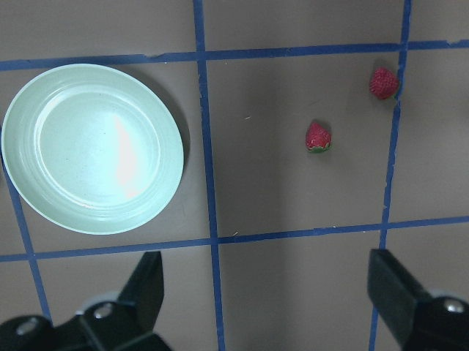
1. How should the gripper move laterally to line up with the plate @ (91, 144): to the right or to the left?
Left
2. What's the horizontal direction, as seen in this image, that the small red strawberry @ (385, 82) should be moved to line up with the gripper?
Left
3. What's the vertical direction in the image for the gripper to retreat from the plate @ (91, 144)?
Down
4. Down or up — which way should the gripper shift in the frame to retreat from the small red strawberry @ (385, 82)?
Down
